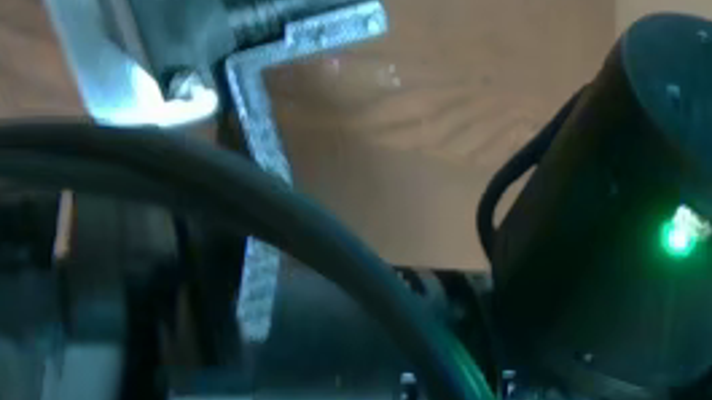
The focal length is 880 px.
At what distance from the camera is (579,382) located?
0.564 ft

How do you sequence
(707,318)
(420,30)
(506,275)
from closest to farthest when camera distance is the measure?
(707,318)
(506,275)
(420,30)

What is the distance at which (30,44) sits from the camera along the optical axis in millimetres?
379

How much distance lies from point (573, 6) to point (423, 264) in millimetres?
388

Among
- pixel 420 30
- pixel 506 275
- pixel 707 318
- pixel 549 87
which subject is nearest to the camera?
pixel 707 318

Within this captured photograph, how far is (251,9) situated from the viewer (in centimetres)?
14.9

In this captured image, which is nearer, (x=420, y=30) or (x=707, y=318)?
(x=707, y=318)

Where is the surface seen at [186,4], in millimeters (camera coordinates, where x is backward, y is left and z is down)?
(-146, 26, -32)

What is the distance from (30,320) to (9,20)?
0.260 metres

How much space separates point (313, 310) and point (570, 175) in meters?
0.057

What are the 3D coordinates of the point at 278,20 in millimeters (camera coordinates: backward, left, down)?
(-152, 12, -31)

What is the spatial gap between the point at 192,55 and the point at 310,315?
0.056 m

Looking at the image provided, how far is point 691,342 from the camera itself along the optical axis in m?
0.157

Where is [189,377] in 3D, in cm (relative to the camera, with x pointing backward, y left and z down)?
(-14.3, 2.5, 2.7)

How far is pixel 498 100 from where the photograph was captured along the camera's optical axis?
733mm

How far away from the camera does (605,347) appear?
163 millimetres

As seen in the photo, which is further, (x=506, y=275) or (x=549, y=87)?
(x=549, y=87)

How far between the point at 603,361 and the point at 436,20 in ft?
1.676

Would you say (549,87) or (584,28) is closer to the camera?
(549,87)

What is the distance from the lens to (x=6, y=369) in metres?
0.141

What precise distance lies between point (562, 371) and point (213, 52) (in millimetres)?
90

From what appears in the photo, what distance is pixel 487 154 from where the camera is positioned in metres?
0.720

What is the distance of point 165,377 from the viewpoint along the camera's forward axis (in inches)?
5.68
